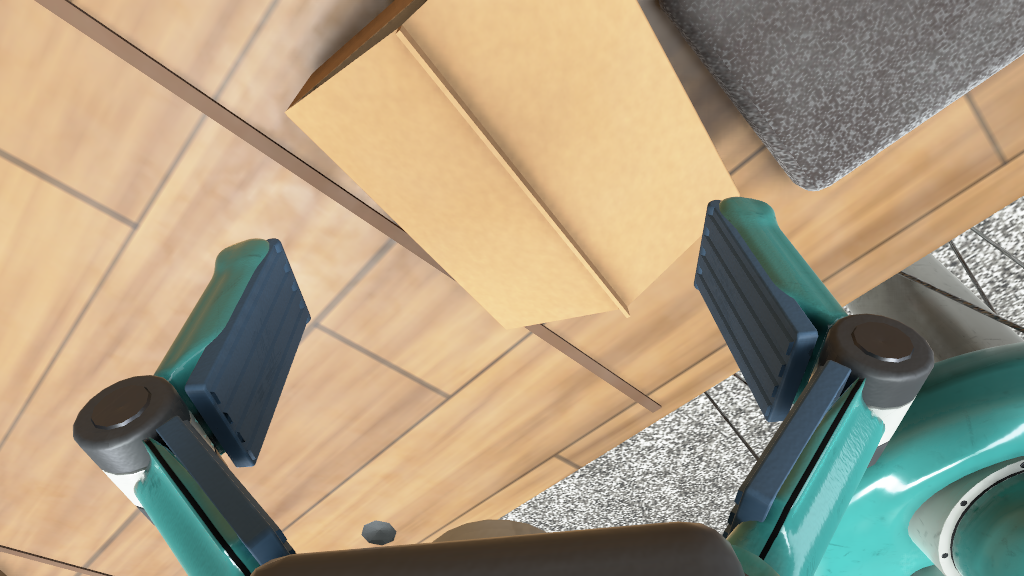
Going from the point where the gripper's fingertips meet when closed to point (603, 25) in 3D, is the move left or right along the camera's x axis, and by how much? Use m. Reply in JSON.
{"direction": "right", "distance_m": 0.043}

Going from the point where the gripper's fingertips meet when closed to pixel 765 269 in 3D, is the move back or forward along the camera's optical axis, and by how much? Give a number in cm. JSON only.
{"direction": "back", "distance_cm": 2.8}

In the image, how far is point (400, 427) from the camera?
50.9cm

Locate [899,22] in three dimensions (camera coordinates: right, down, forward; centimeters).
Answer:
(19.1, -13.1, 28.1)

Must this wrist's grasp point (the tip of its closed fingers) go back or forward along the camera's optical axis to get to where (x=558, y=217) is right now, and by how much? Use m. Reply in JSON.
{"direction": "forward", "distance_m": 0.135}

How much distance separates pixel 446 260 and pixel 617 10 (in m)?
0.154

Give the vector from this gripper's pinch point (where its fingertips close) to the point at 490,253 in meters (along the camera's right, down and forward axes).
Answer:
(-0.008, -0.012, 0.170)

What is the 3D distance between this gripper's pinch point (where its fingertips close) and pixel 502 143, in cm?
12.4

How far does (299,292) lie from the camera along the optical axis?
0.136 meters

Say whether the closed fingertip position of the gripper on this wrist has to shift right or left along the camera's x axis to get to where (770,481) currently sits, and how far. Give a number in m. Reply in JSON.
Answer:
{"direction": "right", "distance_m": 0.037}

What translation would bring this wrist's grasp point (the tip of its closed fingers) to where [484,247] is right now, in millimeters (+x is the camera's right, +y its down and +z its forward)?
(-11, -15, 168)

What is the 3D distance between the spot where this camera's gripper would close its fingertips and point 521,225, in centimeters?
14.7

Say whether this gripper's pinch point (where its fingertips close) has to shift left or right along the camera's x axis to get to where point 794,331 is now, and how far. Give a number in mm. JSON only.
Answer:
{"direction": "right", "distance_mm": 51}

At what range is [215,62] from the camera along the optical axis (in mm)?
308

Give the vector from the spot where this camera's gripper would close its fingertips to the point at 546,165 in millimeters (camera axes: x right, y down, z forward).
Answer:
(19, -49, 123)

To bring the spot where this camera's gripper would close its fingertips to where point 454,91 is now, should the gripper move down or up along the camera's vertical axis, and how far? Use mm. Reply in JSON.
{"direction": "up", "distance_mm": 73}

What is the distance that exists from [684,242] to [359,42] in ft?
0.625

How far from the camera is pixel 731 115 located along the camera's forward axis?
1.112ft

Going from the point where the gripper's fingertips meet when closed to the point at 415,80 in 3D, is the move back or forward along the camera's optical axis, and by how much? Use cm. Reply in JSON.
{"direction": "forward", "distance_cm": 9.6}
